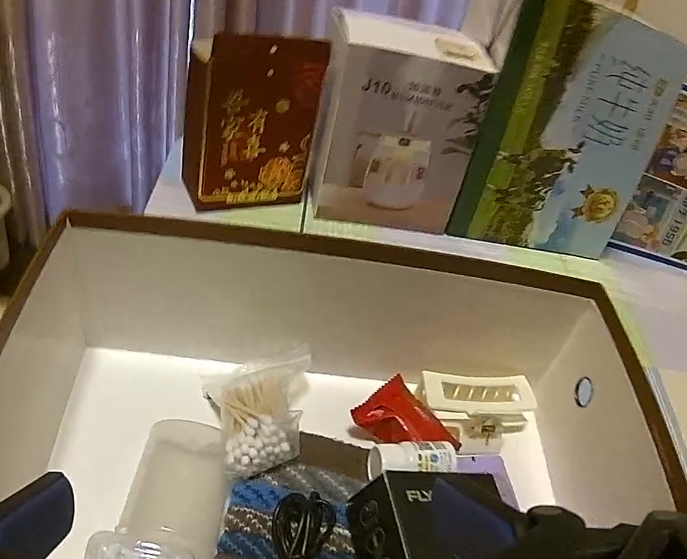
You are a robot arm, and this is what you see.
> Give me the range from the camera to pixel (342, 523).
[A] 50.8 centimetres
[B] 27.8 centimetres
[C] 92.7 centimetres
[B] 27.8 centimetres
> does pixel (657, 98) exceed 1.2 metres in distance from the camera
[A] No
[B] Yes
[A] No
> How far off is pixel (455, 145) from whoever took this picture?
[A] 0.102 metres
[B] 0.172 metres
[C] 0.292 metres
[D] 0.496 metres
[D] 0.496 metres
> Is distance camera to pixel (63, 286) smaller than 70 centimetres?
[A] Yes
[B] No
[A] Yes
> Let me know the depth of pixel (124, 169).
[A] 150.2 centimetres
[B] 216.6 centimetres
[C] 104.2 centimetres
[A] 150.2 centimetres
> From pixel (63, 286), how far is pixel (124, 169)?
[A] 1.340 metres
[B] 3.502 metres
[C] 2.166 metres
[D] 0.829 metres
[A] 1.340 metres
